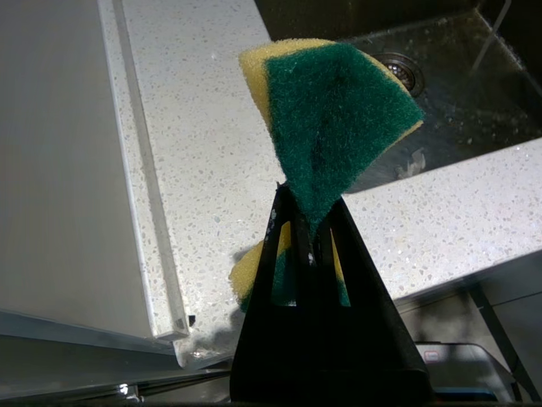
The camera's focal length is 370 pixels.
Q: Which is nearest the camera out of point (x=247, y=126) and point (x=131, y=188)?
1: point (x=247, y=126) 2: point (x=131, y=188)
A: 2
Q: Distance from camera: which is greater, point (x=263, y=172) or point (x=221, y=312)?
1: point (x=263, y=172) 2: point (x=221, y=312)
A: 1
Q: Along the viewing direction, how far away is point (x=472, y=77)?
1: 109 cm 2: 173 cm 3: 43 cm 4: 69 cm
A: 4
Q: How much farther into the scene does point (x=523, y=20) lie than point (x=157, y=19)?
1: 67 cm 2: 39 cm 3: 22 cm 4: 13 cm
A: 3
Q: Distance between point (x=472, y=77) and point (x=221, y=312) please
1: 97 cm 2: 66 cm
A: 2
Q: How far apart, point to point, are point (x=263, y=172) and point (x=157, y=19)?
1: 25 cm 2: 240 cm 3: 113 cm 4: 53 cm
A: 1
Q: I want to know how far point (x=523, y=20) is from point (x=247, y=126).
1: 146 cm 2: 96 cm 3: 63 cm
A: 3
